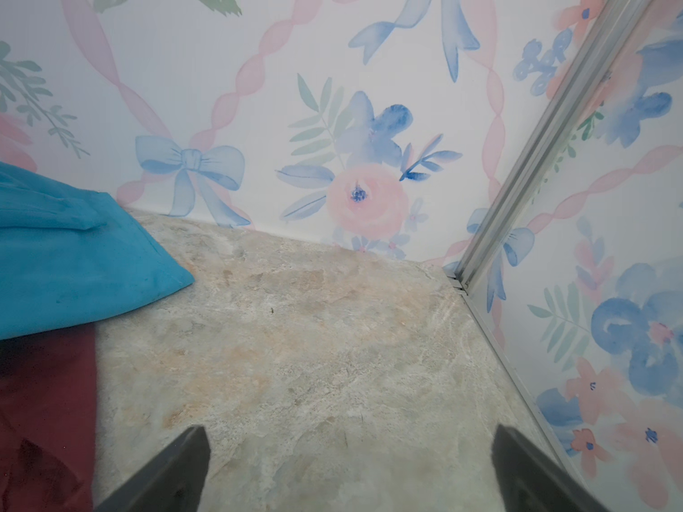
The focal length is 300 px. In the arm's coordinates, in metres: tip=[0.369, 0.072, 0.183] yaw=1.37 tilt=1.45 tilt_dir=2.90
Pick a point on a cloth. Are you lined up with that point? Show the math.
Cloth: pixel (23, 496)
Where the gripper would land if lowered straight down: below the image
Gap right in the image ≈ -0.155 m
Gap up in the image ≈ 0.031 m
Image right, in the arm's axes = (cos(yaw), sin(yaw)) = (cos(1.37), sin(1.37)) = (0.199, 0.980)
Image up, in the arm's axes = (-sin(yaw), cos(yaw)) = (-0.980, 0.199)
Move = gap right × image right + gap up × image up = -0.155 × (0.199, 0.980) + 0.031 × (-0.980, 0.199) = (-0.061, -0.146) m
Goal = tip + move = (0.369, 0.072) + (-0.061, -0.146) = (0.308, -0.074) m
Distance to move = √((-0.061)² + (-0.146)²) = 0.158 m
Lined up (within 0.02 m)? 0.158 ≥ 0.02, so no
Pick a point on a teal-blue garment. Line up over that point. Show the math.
Teal-blue garment: pixel (50, 260)
Where the gripper would land if lowered straight down: below the image
Gap right in the image ≈ -0.247 m
Gap up in the image ≈ 0.189 m
Image right, in the arm's axes = (cos(yaw), sin(yaw)) = (cos(1.37), sin(1.37)) = (0.199, 0.980)
Image up, in the arm's axes = (-sin(yaw), cos(yaw)) = (-0.980, 0.199)
Move = gap right × image right + gap up × image up = -0.247 × (0.199, 0.980) + 0.189 × (-0.980, 0.199) = (-0.234, -0.204) m
Goal = tip + move = (0.369, 0.072) + (-0.234, -0.204) = (0.135, -0.132) m
Distance to move = √((-0.234)² + (-0.204)²) = 0.310 m
Lined up to begin with (within 0.02 m)? 0.310 ≥ 0.02, so no
